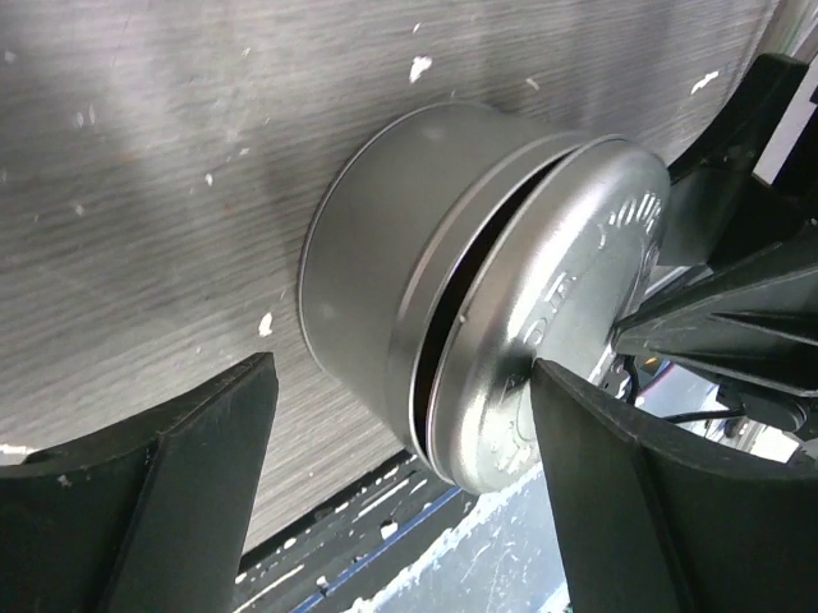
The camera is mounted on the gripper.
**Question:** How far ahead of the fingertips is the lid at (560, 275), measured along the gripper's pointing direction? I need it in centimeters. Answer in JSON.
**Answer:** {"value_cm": 1.7}

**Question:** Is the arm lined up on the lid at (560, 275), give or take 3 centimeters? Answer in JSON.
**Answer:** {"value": false}

